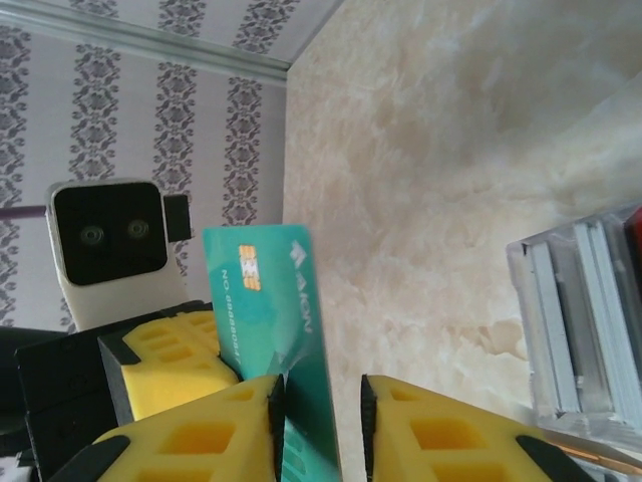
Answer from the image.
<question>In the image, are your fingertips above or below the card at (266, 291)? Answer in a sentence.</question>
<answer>In the image, the fingertips are below the card at (266, 291).</answer>
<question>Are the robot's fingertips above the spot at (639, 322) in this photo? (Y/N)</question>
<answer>N.</answer>
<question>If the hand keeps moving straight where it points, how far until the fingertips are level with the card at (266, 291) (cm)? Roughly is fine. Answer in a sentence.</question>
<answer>In the pointing direction, the distance still to close between the jaws and the card at (266, 291) is 1 cm.</answer>
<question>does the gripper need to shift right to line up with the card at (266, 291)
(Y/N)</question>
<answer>N</answer>
